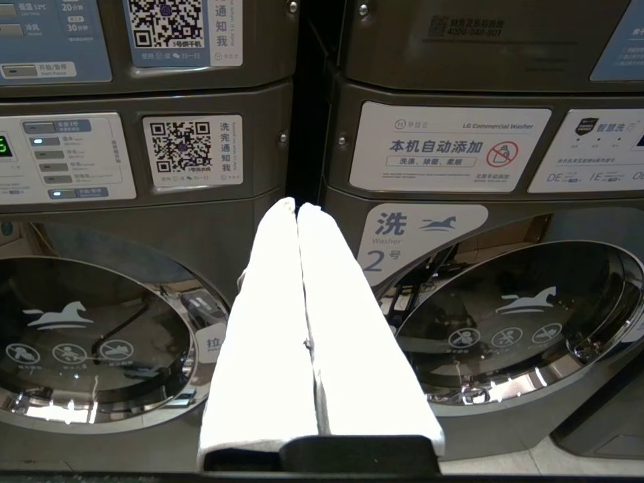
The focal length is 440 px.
The QR label near (x=194, y=145) is approximately 0.10 meters in width.
